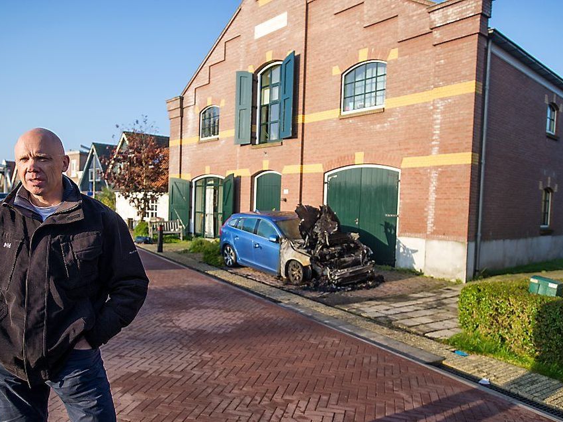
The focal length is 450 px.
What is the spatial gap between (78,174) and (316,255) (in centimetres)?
4126

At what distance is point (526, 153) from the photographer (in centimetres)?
1302

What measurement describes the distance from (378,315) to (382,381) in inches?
114

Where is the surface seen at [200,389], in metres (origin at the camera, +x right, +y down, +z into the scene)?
(-0.78, 1.73, 4.28)

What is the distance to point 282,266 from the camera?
32.6 feet

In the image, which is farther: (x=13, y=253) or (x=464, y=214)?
(x=464, y=214)

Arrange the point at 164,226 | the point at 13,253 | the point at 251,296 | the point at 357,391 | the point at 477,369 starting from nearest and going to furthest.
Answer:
the point at 13,253
the point at 357,391
the point at 477,369
the point at 251,296
the point at 164,226

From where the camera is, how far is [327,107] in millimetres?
13905

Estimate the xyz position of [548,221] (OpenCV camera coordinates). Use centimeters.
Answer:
(875, 34, 1487)

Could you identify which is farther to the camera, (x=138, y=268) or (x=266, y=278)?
(x=266, y=278)

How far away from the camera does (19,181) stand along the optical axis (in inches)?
95.6

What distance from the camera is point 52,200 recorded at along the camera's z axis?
92.7 inches

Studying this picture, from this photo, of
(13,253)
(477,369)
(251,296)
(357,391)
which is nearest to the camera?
(13,253)

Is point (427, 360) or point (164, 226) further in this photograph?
point (164, 226)

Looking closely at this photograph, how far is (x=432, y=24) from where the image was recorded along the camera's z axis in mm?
11093

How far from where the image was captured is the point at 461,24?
10.6 m

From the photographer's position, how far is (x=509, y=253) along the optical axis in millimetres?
12477

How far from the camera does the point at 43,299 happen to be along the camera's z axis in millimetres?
2096

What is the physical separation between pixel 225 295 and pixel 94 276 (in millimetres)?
6542

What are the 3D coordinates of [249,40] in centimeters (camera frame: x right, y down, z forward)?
(-123, -655, 1710)

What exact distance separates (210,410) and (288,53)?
1362cm

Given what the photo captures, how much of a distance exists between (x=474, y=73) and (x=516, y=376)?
7.61 m

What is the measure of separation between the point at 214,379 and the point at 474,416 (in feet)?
8.10
